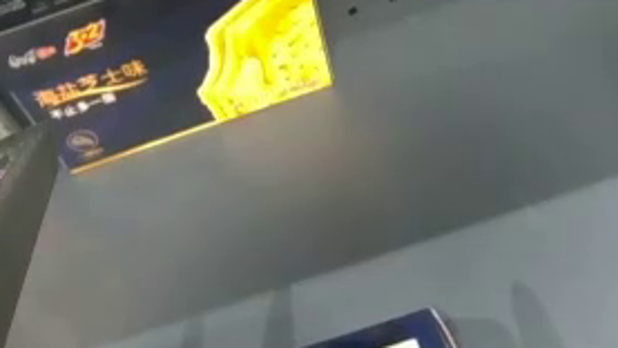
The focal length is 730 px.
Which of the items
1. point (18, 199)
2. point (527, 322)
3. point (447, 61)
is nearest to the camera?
point (18, 199)

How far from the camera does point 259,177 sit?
40.6 cm

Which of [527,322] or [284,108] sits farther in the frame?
[284,108]

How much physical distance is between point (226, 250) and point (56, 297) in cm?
9.1

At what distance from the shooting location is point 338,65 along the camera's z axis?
1.467ft

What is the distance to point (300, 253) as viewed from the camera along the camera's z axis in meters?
0.372

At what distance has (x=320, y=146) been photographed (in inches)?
16.23

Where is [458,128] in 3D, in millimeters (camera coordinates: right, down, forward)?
(80, -24, 403)

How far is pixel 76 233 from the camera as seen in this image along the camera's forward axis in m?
0.404

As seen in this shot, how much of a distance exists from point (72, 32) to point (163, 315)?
0.145m

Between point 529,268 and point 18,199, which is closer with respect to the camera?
point 18,199

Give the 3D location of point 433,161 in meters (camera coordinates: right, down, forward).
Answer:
(0.065, -0.006, 0.392)

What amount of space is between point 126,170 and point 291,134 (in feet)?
0.320

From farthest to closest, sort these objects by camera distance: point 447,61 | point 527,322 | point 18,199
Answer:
point 447,61 > point 527,322 > point 18,199

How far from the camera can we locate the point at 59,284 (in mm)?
385

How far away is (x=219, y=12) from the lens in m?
0.377

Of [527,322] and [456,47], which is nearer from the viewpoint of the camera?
[527,322]

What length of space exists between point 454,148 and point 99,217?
0.643ft

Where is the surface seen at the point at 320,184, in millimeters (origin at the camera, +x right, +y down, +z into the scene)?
(6, 5, 397)

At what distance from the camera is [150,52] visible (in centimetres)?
38.3

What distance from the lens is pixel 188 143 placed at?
0.432 meters

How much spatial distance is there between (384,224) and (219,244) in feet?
0.279
